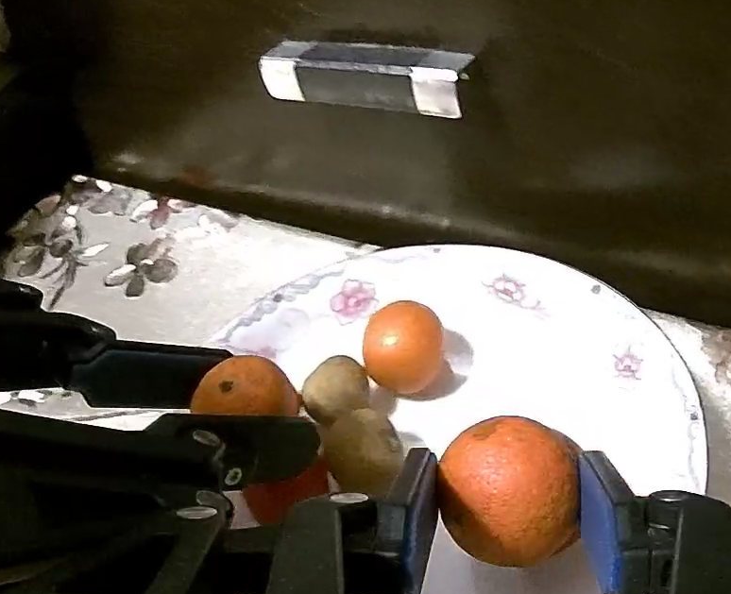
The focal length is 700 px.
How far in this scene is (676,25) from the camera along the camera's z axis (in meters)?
0.199

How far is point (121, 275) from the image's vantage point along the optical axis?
351 millimetres

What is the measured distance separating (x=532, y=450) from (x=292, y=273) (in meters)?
0.212

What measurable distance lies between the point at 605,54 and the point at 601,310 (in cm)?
9.1

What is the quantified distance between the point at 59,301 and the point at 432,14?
0.775ft

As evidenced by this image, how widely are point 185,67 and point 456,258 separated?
0.554ft

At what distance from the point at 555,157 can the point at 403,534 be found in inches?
7.59

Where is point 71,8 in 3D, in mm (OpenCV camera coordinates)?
(-171, -156, 342)

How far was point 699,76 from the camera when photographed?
0.206 meters

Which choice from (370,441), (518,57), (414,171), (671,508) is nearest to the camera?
(671,508)

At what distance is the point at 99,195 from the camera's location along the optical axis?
0.403m

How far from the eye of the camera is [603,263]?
27.6 cm

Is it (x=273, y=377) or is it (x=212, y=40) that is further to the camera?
(x=212, y=40)

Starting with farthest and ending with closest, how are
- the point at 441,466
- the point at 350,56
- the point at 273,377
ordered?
the point at 350,56, the point at 273,377, the point at 441,466

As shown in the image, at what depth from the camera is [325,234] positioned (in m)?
0.349

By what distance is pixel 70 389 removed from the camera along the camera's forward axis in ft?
0.568

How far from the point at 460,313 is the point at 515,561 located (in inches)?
6.03

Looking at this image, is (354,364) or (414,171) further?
(414,171)

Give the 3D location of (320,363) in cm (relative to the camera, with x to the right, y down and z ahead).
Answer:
(-1.6, 2.3, 24.9)

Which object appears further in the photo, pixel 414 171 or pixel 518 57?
pixel 414 171

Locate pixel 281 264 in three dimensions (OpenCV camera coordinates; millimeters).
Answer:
(-40, -15, 329)

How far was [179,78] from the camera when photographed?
1.091 feet

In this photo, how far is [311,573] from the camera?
3.02 inches
